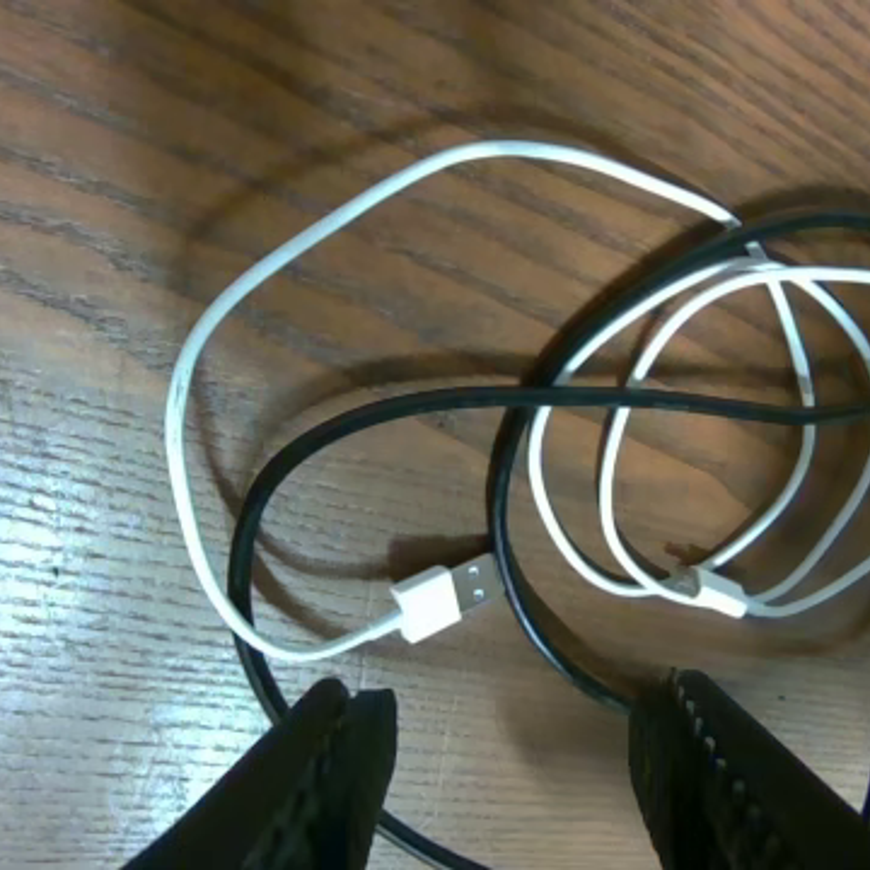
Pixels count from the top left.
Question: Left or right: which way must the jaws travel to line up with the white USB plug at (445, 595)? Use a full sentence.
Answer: The lateral correction needed for the white USB plug at (445, 595) is to the left.

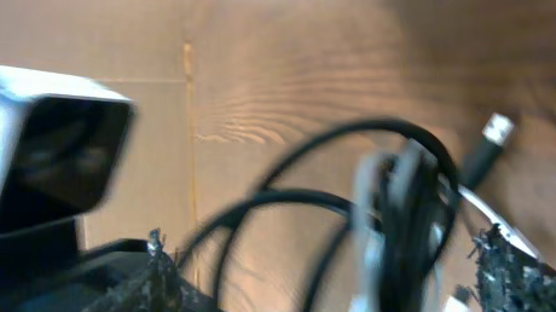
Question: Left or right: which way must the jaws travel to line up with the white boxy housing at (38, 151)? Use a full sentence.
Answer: The lateral correction needed for the white boxy housing at (38, 151) is to the left.

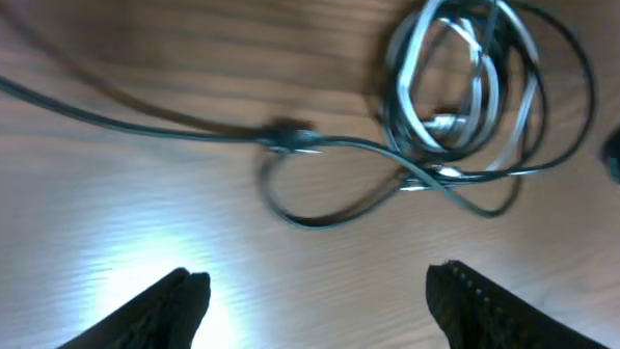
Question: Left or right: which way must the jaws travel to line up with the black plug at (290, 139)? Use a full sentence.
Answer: The lateral correction needed for the black plug at (290, 139) is to the left.

